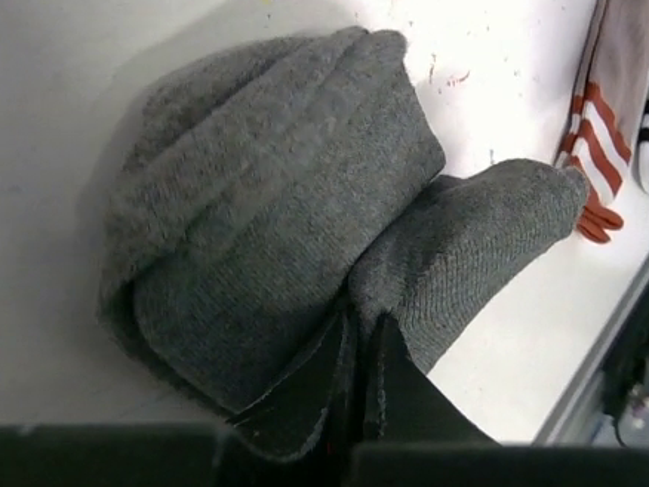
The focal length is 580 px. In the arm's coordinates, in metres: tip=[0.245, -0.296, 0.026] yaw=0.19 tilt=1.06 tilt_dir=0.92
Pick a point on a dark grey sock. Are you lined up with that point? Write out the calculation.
Dark grey sock: pixel (470, 234)
Spot straight below the gripper: (370, 325)
Offset right in the picture ≈ 0.016 m
Offset up in the picture ≈ 0.024 m
Picture right, in the arm's axes = (cos(yaw), sin(yaw)) = (cos(0.19), sin(0.19)) = (0.982, 0.189)
Picture up, in the arm's axes = (-sin(yaw), cos(yaw)) = (-0.189, 0.982)
Move = offset right * picture right + offset up * picture up = 0.016 * (0.982, 0.189) + 0.024 * (-0.189, 0.982) = (0.011, 0.027) m
Goal = tip + move = (0.245, -0.296) + (0.011, 0.027) = (0.256, -0.269) m
Distance to move = sqrt(0.011^2 + 0.027^2) = 0.029 m
Lined up (within 0.02 m)? 0.029 >= 0.02, so no
